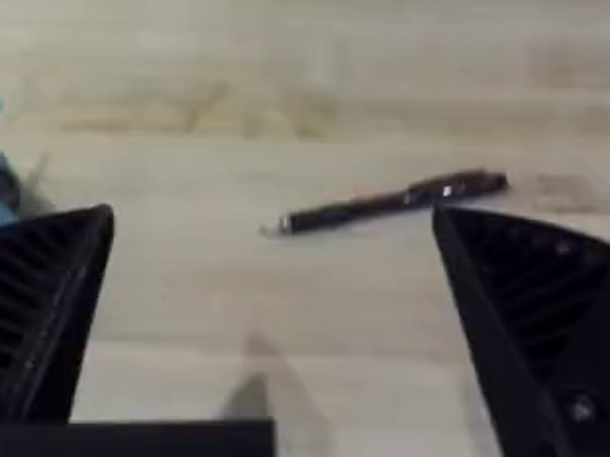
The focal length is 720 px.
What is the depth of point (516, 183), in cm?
41.8
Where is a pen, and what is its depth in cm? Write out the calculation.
Location: (465, 185)
Edges: (261, 229), (505, 176)
Span in pixels = √((505 − 261)² + (229 − 176)²) = 250 px
Actual span ≈ 14.3 cm
Depth = focal length × actual span ÷ span in pixels = 720 × 14.3 ÷ 250 = 41.2 cm
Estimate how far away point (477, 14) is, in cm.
49.6
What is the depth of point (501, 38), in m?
0.483
